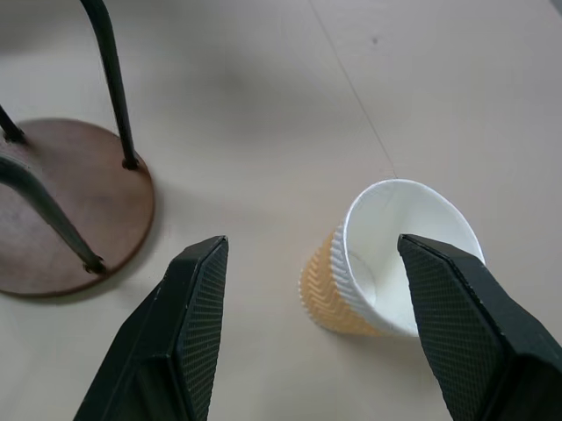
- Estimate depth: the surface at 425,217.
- 18.7 centimeters
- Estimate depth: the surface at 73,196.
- 20.3 centimeters
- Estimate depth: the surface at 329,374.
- 21.2 centimeters
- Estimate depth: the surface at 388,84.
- 34.0 centimeters
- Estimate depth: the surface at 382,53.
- 35.5 centimeters
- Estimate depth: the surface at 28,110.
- 22.2 centimeters
